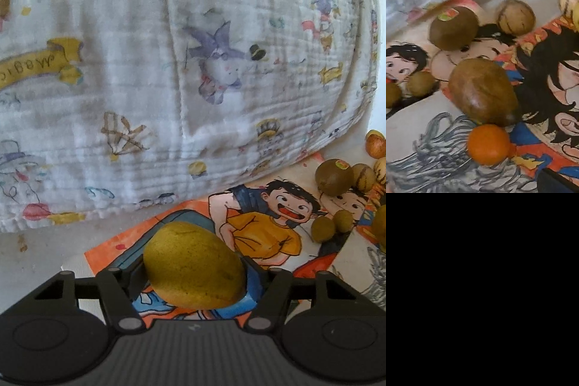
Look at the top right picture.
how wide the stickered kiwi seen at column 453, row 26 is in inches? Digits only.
2.4

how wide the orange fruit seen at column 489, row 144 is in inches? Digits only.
1.4

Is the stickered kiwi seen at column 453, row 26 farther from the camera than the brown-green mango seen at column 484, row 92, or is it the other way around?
stickered kiwi

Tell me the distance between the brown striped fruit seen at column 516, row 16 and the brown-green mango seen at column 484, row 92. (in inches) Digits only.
5.4

